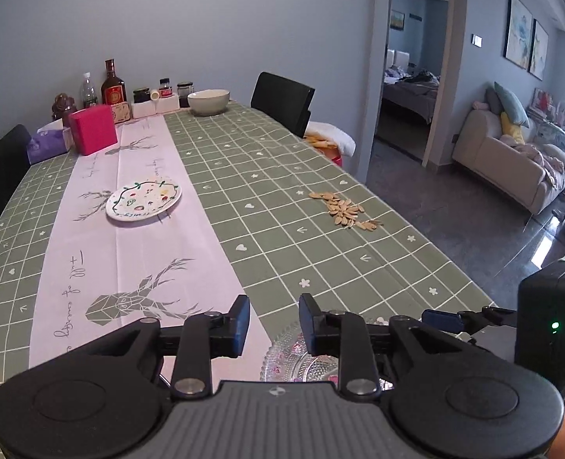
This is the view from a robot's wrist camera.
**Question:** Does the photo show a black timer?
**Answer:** No.

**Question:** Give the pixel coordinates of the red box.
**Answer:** column 92, row 129

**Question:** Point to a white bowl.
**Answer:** column 208, row 101

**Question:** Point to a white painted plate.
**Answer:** column 143, row 200

